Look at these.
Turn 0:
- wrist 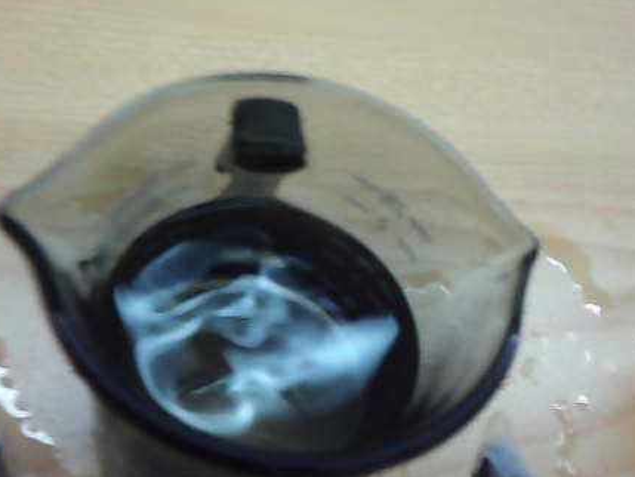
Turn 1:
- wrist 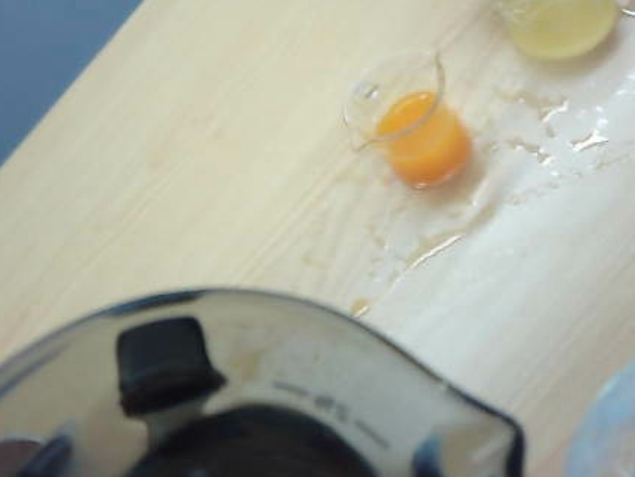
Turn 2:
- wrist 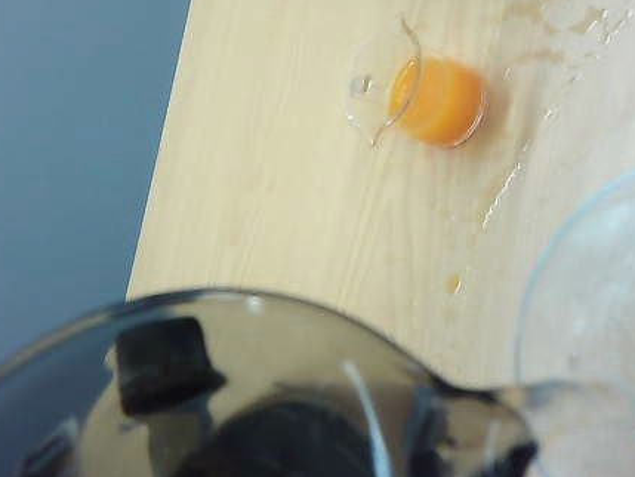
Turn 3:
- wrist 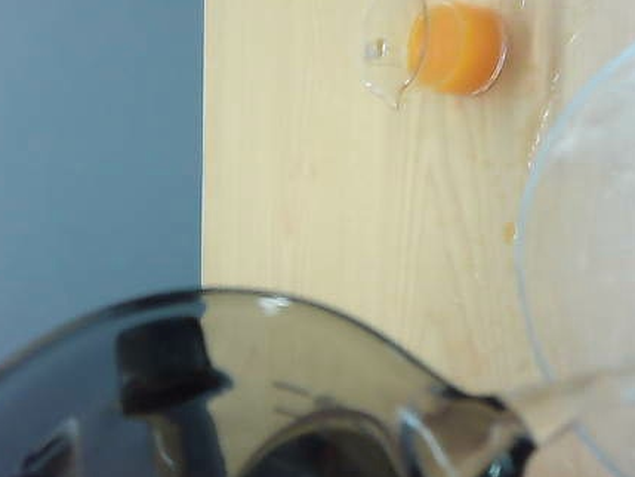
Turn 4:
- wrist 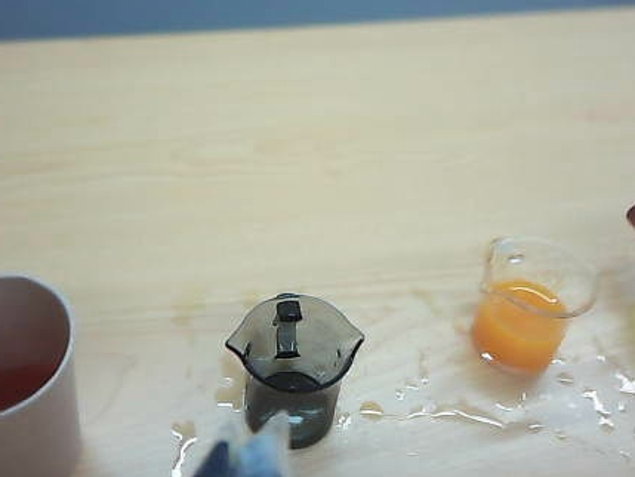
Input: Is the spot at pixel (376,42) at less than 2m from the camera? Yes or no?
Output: Yes.
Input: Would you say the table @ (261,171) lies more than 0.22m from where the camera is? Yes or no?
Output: Yes.
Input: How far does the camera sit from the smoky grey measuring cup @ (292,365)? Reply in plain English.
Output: Close to 0.365m.
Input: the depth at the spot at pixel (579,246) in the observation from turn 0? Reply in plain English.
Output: It's about 0.179m away.
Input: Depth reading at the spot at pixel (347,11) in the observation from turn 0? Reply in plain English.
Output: It's 0.221m away.
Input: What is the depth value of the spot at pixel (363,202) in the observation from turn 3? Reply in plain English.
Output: Its depth is about 0.478m.
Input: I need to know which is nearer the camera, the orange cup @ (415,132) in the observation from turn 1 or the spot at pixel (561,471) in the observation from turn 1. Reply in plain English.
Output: That would be the spot at pixel (561,471) in the observation from turn 1.
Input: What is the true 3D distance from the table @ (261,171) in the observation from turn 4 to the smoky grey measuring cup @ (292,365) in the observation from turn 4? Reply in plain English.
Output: Approximately 0.199m.
